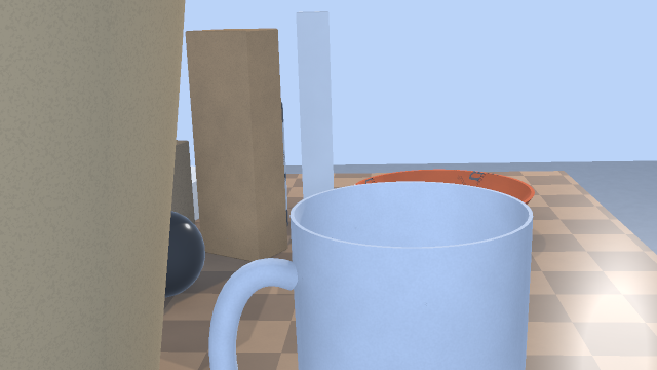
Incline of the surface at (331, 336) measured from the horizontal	89 degrees
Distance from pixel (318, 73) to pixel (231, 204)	5.4 inches
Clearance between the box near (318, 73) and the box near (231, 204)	2.4 inches
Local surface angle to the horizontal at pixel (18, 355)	81 degrees
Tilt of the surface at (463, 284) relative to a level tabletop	90 degrees
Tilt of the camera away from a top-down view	76 degrees
